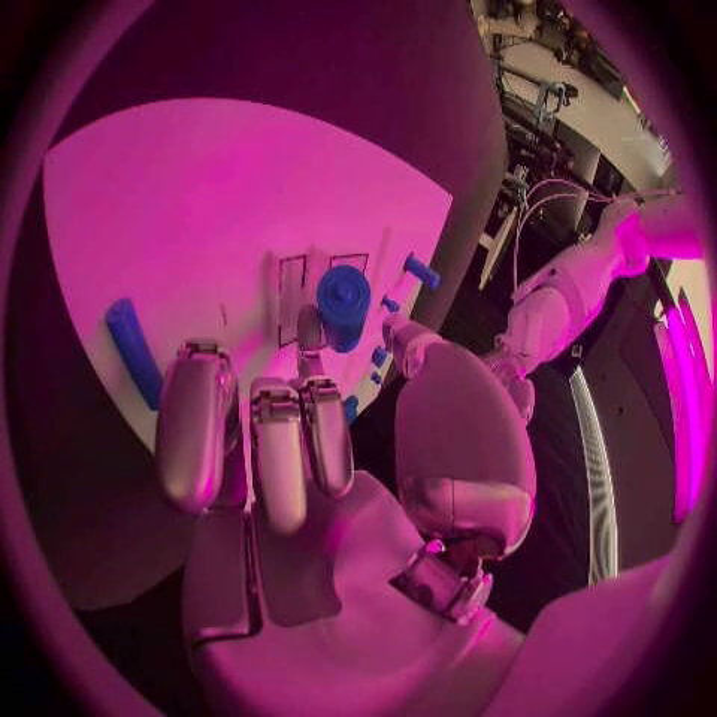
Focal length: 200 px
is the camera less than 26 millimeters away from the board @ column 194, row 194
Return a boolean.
false

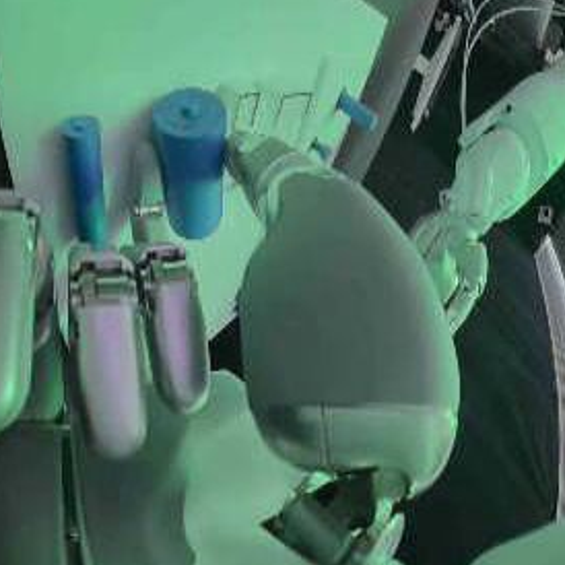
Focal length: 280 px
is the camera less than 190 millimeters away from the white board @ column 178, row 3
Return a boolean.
true

